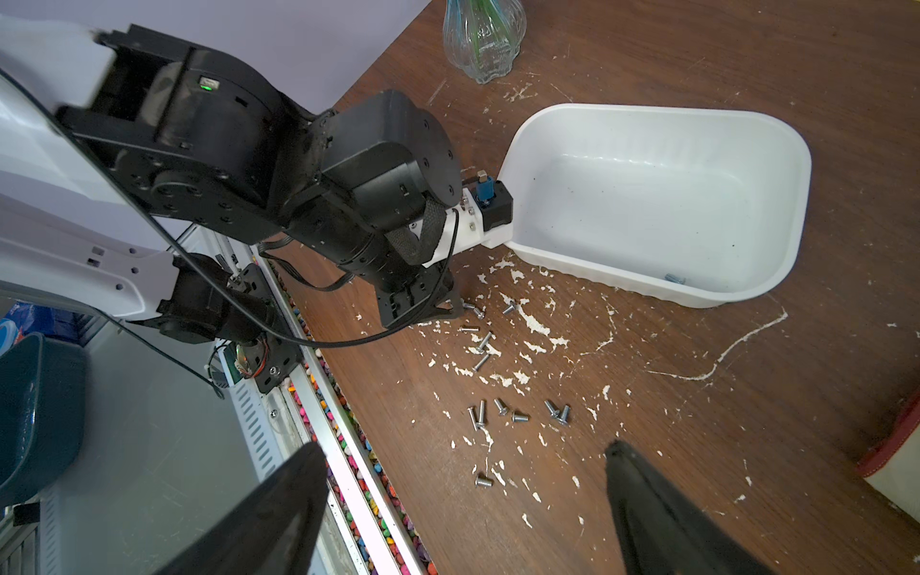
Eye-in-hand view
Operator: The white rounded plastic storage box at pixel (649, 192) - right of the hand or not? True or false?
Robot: True
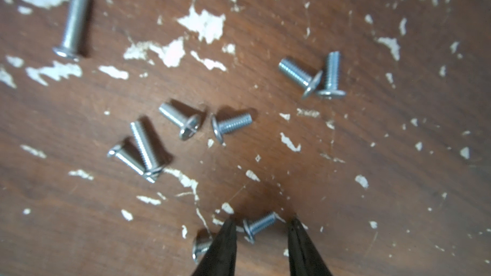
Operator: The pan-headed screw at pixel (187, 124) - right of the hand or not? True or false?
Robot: False
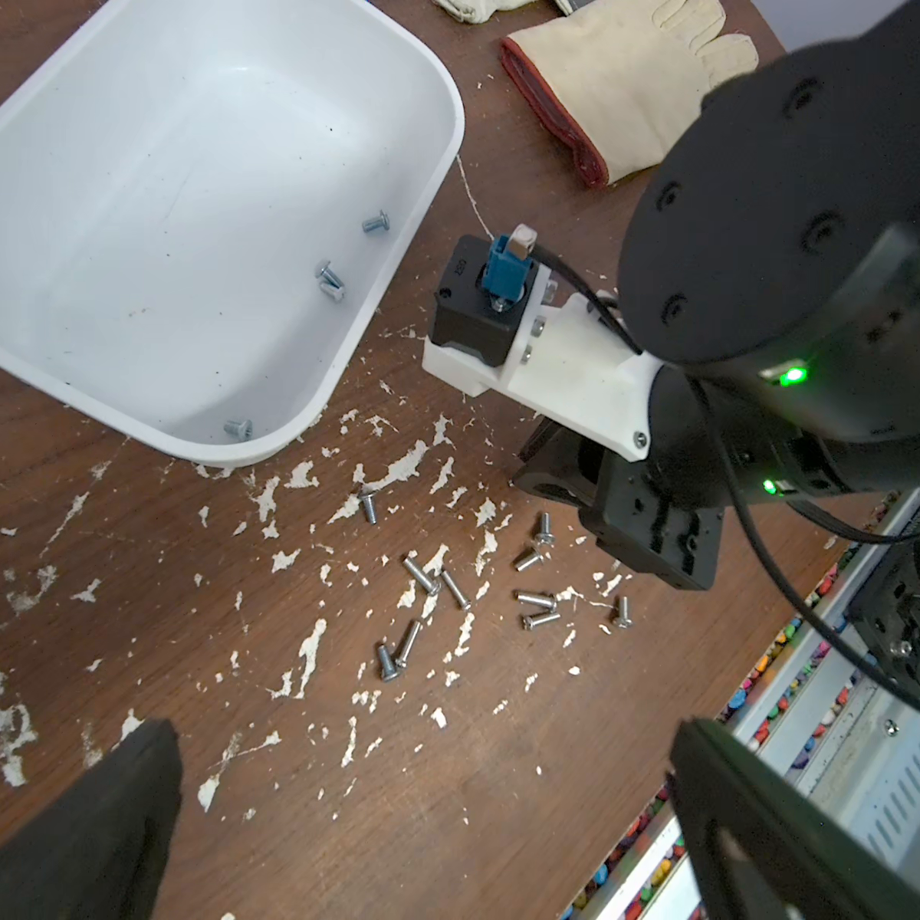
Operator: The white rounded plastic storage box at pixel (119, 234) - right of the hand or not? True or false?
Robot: False
